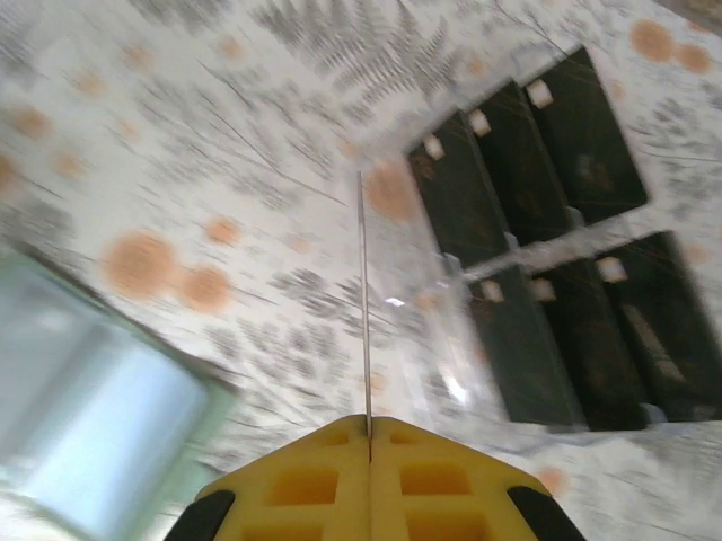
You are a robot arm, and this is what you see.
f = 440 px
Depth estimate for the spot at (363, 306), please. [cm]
27.7 cm
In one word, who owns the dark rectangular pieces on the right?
Unknown
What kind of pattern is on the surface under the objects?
It has a printed pattern of plants, with grey leaves and round orange shapes.
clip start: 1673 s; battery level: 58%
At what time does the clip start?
The clip starts at 1673 s.
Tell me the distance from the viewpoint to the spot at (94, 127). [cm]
28.0 cm
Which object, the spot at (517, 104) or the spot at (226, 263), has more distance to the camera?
the spot at (226, 263)
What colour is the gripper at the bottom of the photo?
The gripper is yellow.
